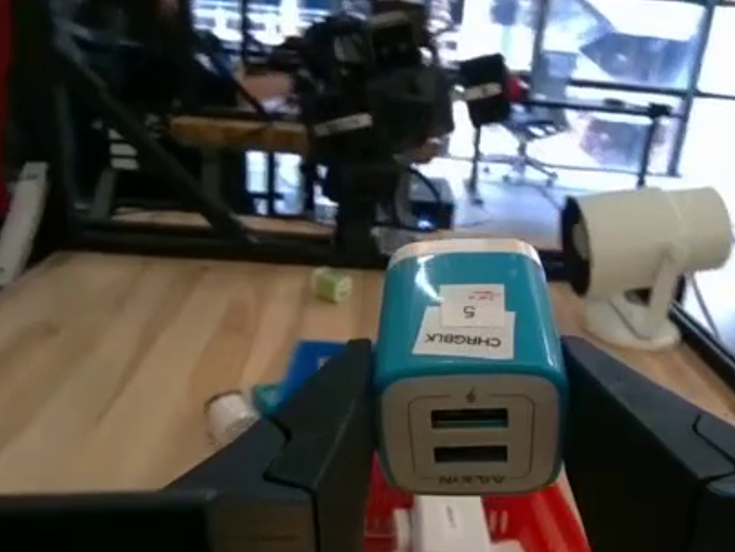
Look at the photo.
<question>To grasp the charger seen at <468, 356>, what opening width is needed? Report lengths in inches. Tell me briefly.</question>
<answer>Just about 1.1 inches.</answer>
<question>In terms of distance to the camera, which is greater: the charger seen at <468, 356> or the red basket? Tell me briefly.</question>
<answer>The red basket is more distant.</answer>
<question>what length is the charger seen at <468, 356>
Report lengths in inches. Tell me briefly.</question>
<answer>Around 1.8 inches, longest side.</answer>
<question>what is distance between the charger seen at <468, 356> and the red basket seen at <533, 518>
Report lengths in inches. Tell me briefly.</question>
<answer>About 11.1 inches apart.</answer>
